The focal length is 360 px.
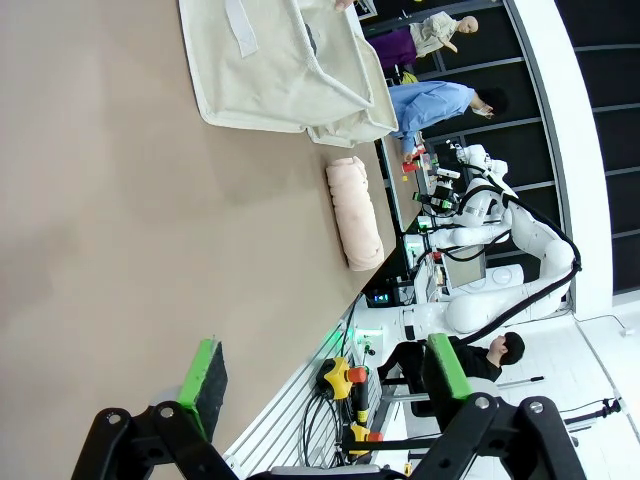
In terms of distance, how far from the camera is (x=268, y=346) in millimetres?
412

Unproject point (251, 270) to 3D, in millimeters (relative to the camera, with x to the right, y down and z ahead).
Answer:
(-78, 28, 409)

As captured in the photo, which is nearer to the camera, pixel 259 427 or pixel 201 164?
pixel 201 164

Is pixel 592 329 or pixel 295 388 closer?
pixel 295 388

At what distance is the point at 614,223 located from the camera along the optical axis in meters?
3.130

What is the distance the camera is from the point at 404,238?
83.58 inches

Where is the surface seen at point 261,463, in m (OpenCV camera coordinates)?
(-0.103, 0.387, 0.560)

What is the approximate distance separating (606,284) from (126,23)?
4645 millimetres

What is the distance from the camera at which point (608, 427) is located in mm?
1814

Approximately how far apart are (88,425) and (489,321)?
3.170 feet

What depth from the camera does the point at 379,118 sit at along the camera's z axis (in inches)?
33.05

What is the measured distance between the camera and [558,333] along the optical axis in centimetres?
332.6

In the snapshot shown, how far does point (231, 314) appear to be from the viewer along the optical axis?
36.3 centimetres

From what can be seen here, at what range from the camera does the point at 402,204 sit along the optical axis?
2.263 m

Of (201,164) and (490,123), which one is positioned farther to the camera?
(490,123)

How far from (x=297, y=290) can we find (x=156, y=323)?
10.02 inches

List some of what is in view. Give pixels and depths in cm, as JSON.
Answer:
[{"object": "baskets", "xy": [280, 70], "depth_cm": 32.6}, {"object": "beige towel", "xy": [356, 212], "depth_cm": 66.3}]

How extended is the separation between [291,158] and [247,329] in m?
0.288
